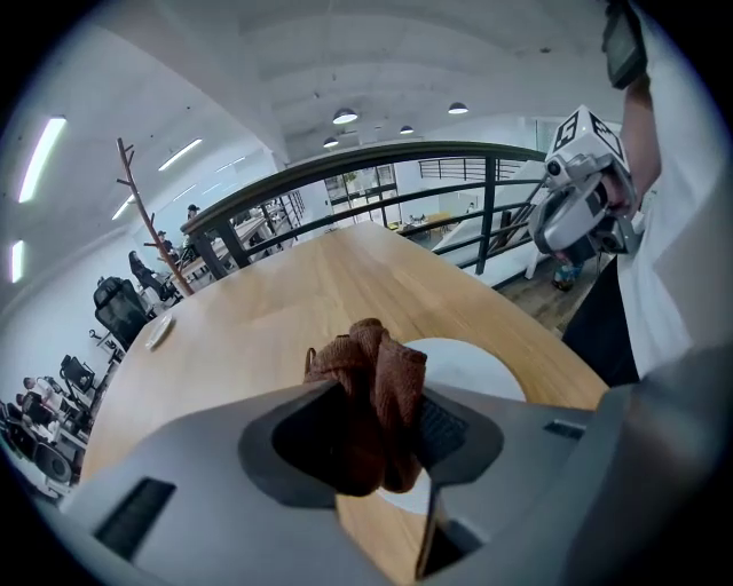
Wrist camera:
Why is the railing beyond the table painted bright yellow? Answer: The railing isn't yellow; it's black or very dark.
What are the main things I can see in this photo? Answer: Wooden table, brown cloth, white plate, small white dish, railing, office chairs, hanging lamps, wooden pole, people, grippers
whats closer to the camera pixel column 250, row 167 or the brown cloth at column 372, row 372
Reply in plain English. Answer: The brown cloth at column 372, row 372 is the nearer one.
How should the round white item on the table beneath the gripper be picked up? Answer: Move the cloth clear of it first, then grip it gently by the rim and keep it level.
